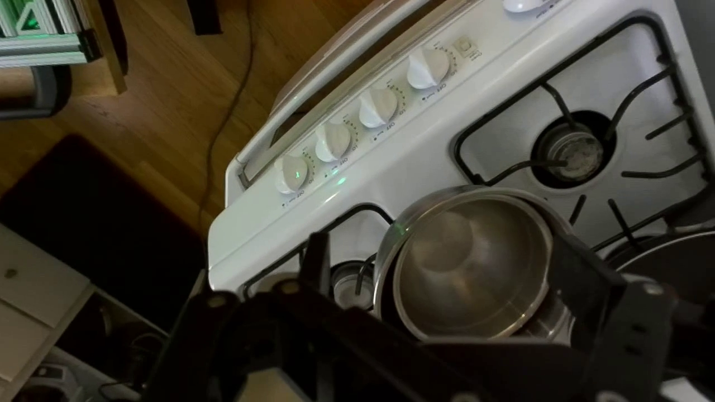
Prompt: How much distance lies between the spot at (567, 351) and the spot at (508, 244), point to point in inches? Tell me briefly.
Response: Estimated: 15.8 inches.

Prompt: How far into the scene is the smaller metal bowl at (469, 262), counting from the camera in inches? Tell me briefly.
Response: I'd say 20.0 inches.

